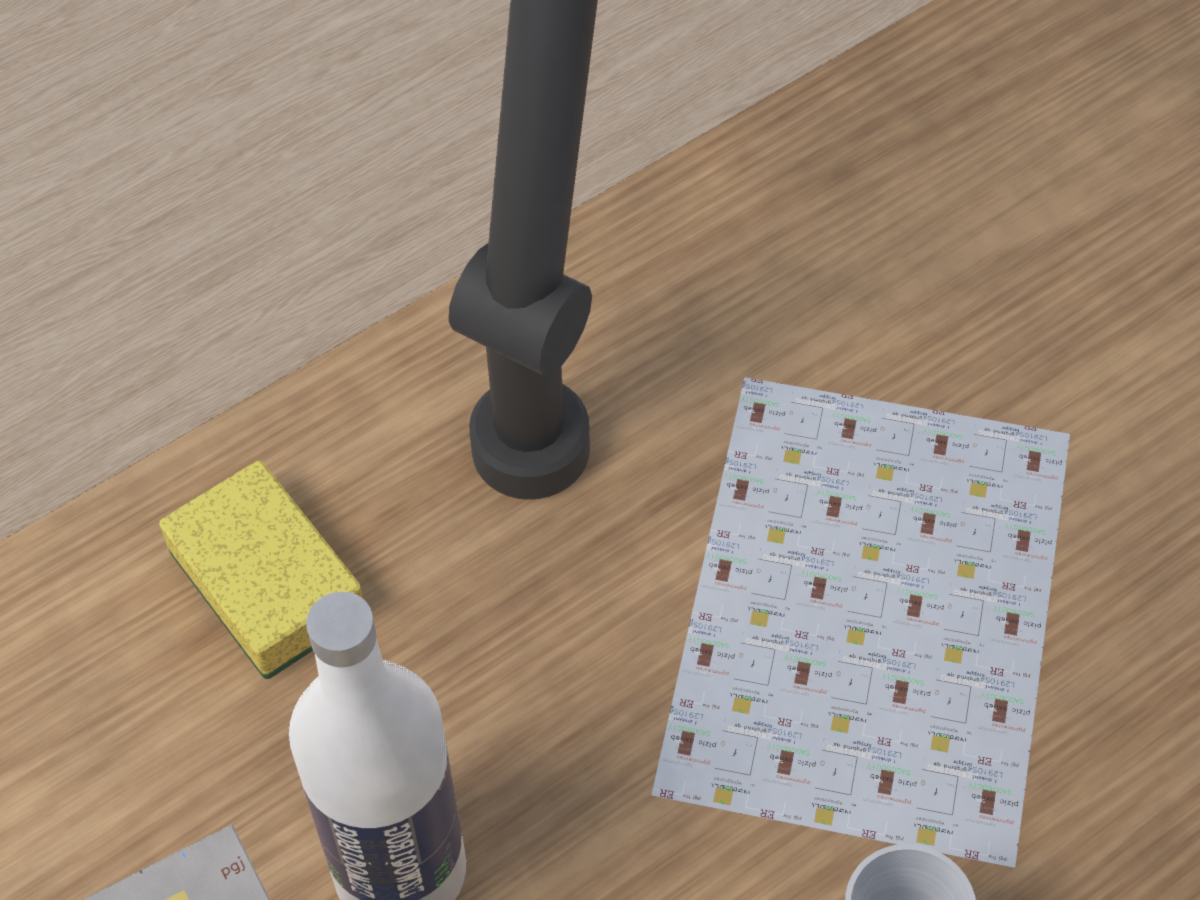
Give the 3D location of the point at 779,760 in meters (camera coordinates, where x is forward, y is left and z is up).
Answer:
(1.279, -0.105, -0.181)

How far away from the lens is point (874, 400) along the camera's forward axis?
4.629 feet

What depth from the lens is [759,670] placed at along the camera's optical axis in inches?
51.59

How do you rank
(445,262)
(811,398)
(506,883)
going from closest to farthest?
1. (506,883)
2. (811,398)
3. (445,262)

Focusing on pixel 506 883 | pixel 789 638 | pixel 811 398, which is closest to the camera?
pixel 506 883

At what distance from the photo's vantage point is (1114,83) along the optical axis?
1550mm

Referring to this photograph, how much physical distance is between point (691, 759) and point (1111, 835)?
9.57 inches

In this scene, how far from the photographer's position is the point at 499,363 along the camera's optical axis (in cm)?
127.9

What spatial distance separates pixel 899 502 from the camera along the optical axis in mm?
1371

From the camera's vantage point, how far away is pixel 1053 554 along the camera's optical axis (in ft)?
4.428

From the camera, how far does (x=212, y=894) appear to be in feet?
3.407

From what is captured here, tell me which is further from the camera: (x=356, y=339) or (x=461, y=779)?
(x=356, y=339)

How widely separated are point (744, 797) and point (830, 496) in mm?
211

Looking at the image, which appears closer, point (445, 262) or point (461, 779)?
point (461, 779)

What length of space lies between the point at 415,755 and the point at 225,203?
1460 millimetres

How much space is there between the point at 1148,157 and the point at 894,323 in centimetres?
23.1

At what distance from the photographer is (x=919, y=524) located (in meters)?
1.362

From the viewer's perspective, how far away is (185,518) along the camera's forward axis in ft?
4.355

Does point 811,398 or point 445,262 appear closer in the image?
point 811,398

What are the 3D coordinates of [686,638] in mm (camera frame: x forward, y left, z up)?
(1322, -52, -113)

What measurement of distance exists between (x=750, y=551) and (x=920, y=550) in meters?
0.105

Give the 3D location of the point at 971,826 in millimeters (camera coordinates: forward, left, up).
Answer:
(1256, -212, -215)

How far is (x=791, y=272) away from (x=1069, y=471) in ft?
0.753
